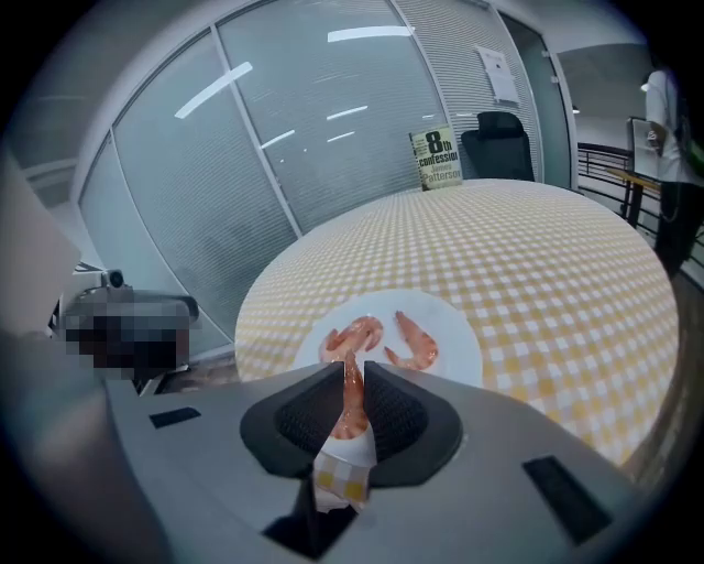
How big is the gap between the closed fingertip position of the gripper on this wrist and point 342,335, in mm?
46

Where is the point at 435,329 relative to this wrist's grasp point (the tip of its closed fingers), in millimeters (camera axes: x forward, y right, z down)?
(16, 73, -13)

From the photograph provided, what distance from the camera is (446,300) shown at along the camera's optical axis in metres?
0.151

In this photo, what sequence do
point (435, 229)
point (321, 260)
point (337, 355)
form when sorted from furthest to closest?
point (321, 260)
point (435, 229)
point (337, 355)

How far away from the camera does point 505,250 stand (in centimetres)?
17.2

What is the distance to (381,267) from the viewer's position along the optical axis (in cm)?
24.5

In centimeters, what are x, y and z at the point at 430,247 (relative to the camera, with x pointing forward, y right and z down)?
(24.3, 12.1, -5.1)

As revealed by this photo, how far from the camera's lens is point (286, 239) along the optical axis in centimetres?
94.4

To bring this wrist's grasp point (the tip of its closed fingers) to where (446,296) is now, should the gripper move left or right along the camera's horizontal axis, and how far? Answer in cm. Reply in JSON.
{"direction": "right", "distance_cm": 10.0}

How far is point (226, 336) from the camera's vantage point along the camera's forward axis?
4.157ft

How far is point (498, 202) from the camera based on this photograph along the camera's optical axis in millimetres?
304

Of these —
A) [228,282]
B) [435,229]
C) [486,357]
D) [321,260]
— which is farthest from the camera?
[228,282]

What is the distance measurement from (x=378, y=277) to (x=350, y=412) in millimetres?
165

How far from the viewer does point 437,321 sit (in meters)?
0.128

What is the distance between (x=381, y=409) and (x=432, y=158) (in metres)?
0.782

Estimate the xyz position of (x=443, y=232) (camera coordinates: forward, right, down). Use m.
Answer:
(0.267, 0.160, -0.084)

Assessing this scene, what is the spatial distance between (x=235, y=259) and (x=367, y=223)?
938 millimetres

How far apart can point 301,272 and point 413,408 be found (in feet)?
1.036

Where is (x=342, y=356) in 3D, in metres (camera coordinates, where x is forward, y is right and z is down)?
(0.134, -0.009, 0.065)

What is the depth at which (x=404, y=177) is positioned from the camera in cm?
85.0

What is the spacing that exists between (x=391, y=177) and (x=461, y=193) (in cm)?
51.5

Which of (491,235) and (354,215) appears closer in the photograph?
(491,235)

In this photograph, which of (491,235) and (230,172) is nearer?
(491,235)

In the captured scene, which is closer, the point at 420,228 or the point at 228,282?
the point at 420,228

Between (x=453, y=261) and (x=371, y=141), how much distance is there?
2.941 ft

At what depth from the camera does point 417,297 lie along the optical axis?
15.6cm

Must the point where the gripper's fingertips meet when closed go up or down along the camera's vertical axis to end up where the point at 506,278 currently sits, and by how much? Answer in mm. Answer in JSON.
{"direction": "up", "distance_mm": 55}
